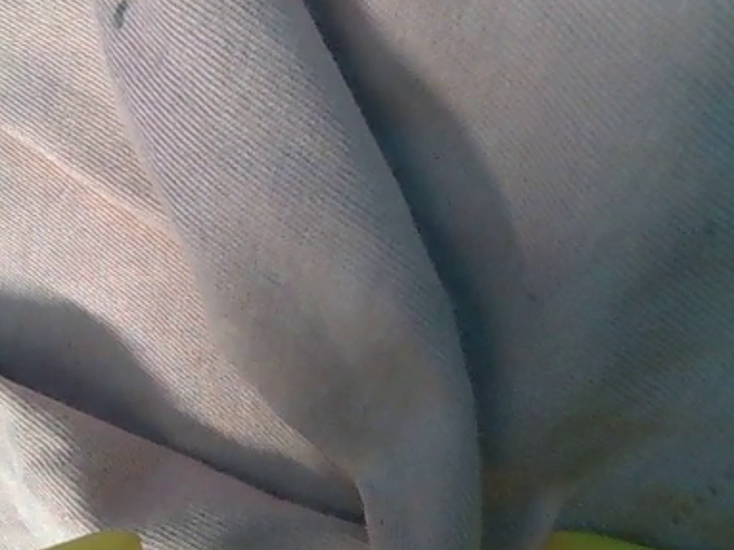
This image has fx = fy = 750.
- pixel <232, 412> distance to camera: 10.4 centimetres.
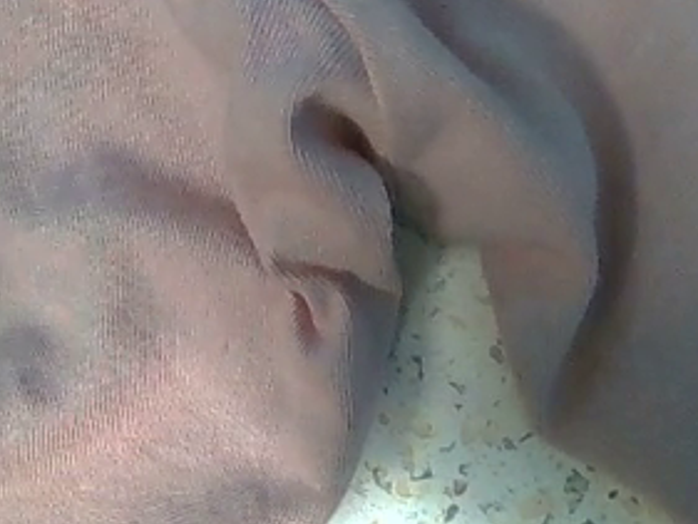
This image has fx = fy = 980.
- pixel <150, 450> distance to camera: 15.0 centimetres.
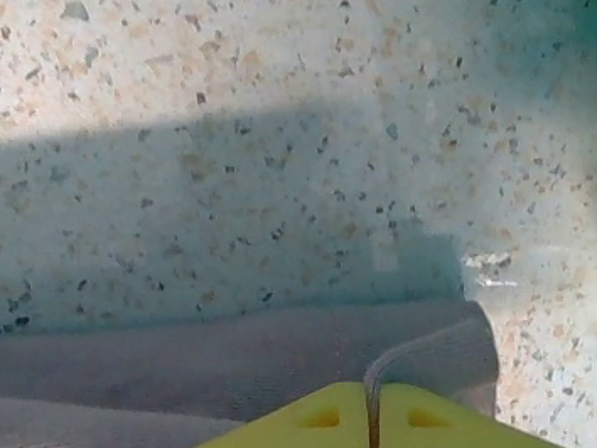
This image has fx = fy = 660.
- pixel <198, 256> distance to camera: 15.3 centimetres.
